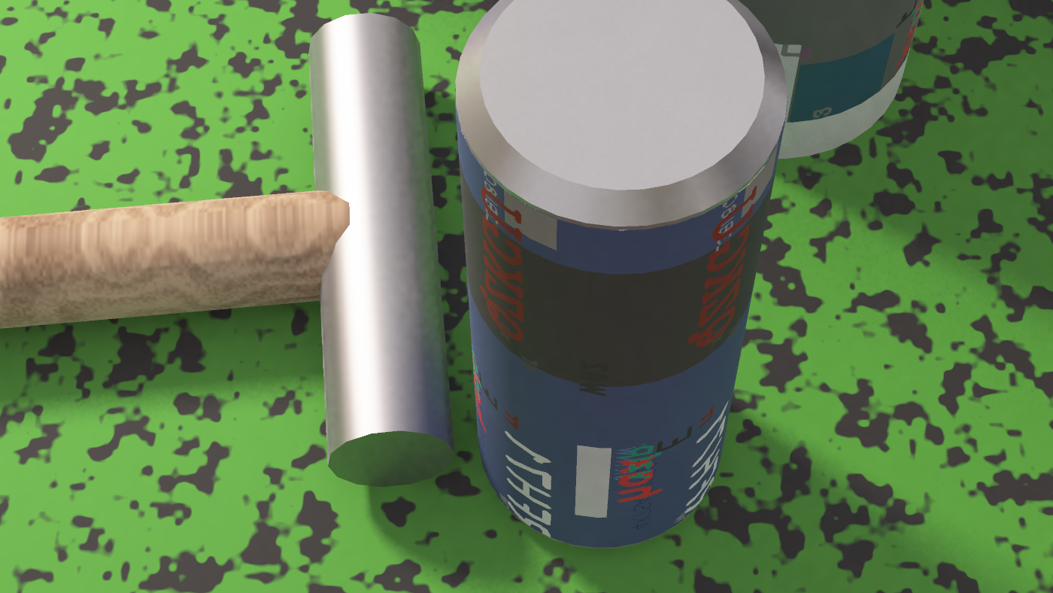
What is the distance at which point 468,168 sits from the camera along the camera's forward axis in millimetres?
297

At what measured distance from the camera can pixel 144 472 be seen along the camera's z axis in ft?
1.328

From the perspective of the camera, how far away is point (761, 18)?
40.2cm

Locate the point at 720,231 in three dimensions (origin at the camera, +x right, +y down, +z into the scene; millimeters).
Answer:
(31, -10, 292)

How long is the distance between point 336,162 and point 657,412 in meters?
0.115

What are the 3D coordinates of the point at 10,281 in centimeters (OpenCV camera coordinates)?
(-11.2, -0.3, 40.4)

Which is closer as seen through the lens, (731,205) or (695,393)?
(731,205)

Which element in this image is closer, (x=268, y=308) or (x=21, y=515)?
(x=21, y=515)

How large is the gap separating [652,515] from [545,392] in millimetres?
57

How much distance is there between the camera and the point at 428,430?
1.257ft

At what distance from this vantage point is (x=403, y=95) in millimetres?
427

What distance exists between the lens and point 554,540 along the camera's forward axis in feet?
1.299

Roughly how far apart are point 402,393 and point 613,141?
0.380ft

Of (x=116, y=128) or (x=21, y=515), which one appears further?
(x=116, y=128)

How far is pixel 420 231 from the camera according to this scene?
410 mm

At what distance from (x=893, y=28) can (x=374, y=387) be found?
0.467 feet

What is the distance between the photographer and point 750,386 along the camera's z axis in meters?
0.415
